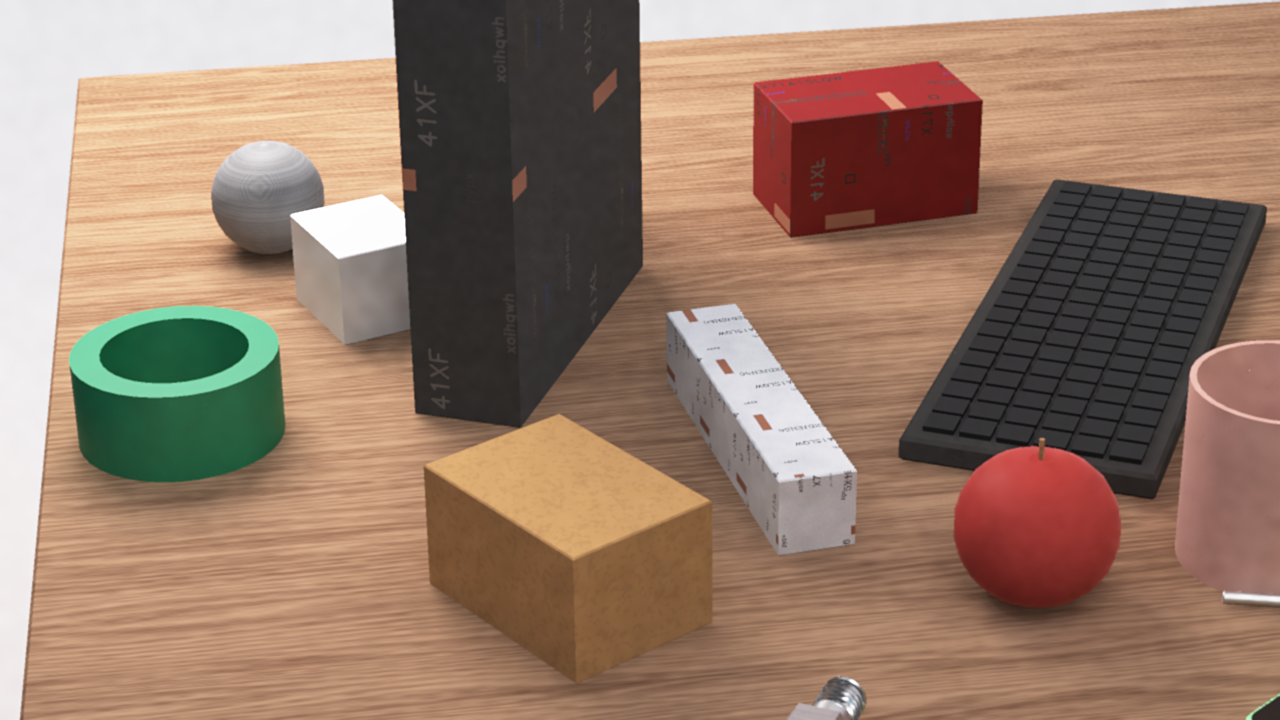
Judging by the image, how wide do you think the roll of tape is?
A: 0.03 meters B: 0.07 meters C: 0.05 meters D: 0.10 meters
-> D
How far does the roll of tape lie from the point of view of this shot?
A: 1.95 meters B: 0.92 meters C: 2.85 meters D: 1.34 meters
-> D
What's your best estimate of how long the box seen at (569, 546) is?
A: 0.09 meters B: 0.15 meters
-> B
